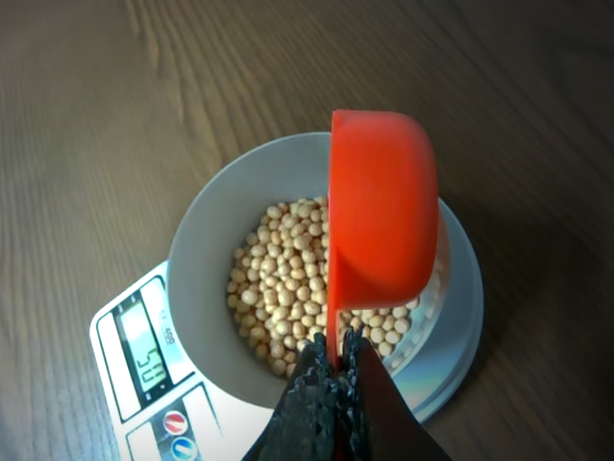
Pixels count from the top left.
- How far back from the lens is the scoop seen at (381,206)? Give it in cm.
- The depth is 9.5 cm.
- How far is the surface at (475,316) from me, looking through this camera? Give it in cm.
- Its depth is about 18.7 cm.
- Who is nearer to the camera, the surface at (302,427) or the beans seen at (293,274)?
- The surface at (302,427) is closer to the camera.
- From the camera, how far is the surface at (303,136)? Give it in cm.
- 19.1 cm or so.
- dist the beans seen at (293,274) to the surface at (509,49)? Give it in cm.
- That's roughly 22.3 cm.
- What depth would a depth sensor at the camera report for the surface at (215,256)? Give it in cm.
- Maybe 20.7 cm.
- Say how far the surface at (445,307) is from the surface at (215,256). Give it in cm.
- Roughly 11.2 cm.
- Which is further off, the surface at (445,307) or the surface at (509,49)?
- It would be the surface at (509,49).
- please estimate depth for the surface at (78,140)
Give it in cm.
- I'd say 36.4 cm.
